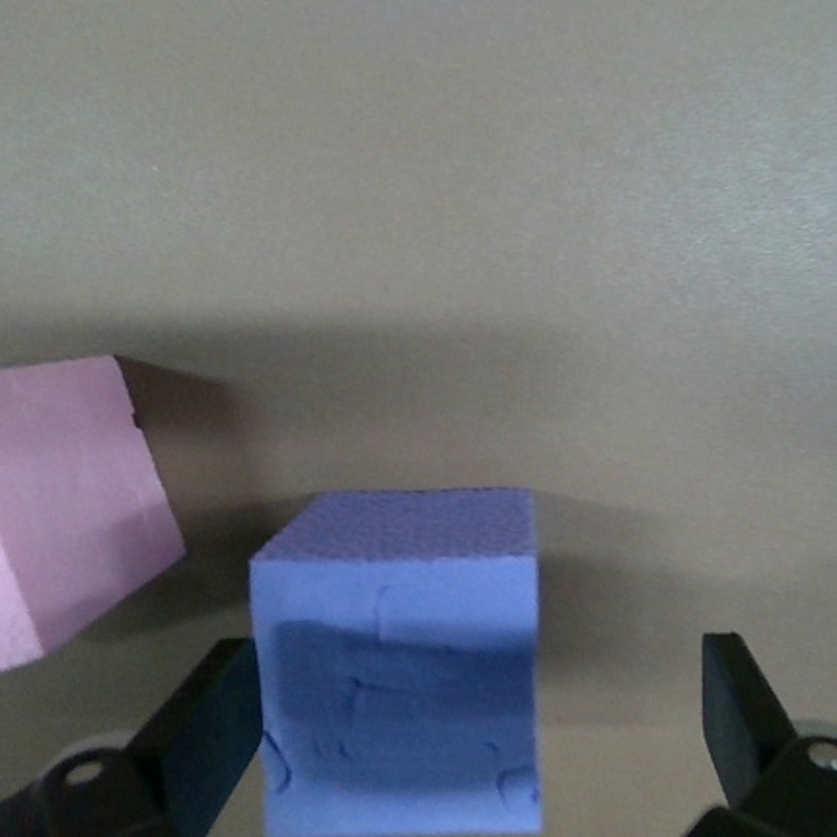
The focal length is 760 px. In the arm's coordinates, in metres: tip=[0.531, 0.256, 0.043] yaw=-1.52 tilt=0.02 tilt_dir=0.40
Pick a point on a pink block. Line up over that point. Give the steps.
Pink block: pixel (41, 520)
Spot straight below the gripper: (481, 646)
Error right in the picture: about -0.096 m
Error up in the picture: about 0.028 m
Picture right, in the arm's axes = (cos(yaw), sin(yaw)) = (cos(-1.52), sin(-1.52)) = (0.051, -0.999)
Picture up, in the arm's axes = (-sin(yaw), cos(yaw)) = (0.999, 0.051)
Move = error right * picture right + error up * picture up = -0.096 * (0.051, -0.999) + 0.028 * (0.999, 0.051) = (0.023, 0.097) m
Target = tip + move = (0.531, 0.256) + (0.023, 0.097) = (0.554, 0.353) m
Length of the move = sqrt(0.023^2 + 0.097^2) = 0.100 m
Already lined up (within 0.02 m)? 0.100 >= 0.02, so no
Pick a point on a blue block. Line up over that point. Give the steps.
Blue block: pixel (392, 598)
Spot straight below the gripper: (481, 646)
Error right in the picture: about -0.017 m
Error up in the picture: about 0.014 m
Picture right, in the arm's axes = (cos(yaw), sin(yaw)) = (cos(-1.52), sin(-1.52)) = (0.051, -0.999)
Picture up, in the arm's axes = (-sin(yaw), cos(yaw)) = (0.999, 0.051)
Move = error right * picture right + error up * picture up = -0.017 * (0.051, -0.999) + 0.014 * (0.999, 0.051) = (0.013, 0.018) m
Target = tip + move = (0.531, 0.256) + (0.013, 0.018) = (0.544, 0.274) m
Length of the move = sqrt(0.013^2 + 0.018^2) = 0.022 m
Already lined up (within 0.02 m)? 0.022 >= 0.02, so no
